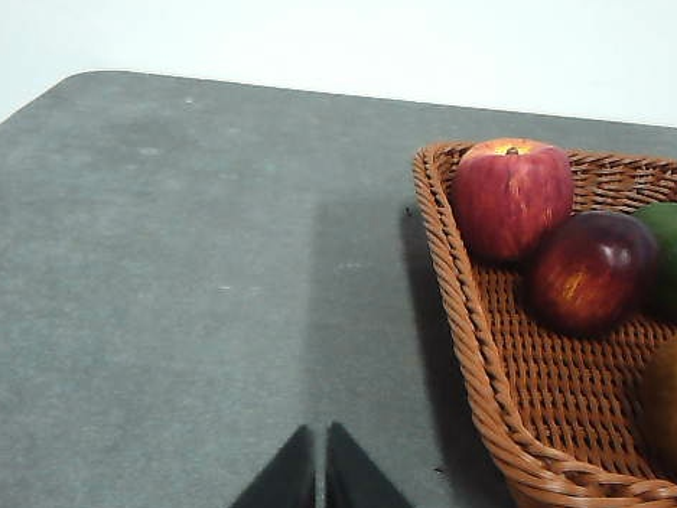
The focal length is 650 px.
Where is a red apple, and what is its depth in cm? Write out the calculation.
Location: (514, 184)
Edges: (511, 139), (511, 260)
Size in the image = 260 - 139 = 121 px
Real size ≈ 7.1 cm
Depth = focal length * real size / size in the image = 650 * 7.1 / 121 = 38.1 cm
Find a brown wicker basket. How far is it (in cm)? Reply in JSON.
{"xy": [552, 401], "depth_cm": 29.9}
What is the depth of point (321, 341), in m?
0.336
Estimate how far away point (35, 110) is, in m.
0.587
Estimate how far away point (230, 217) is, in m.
0.443
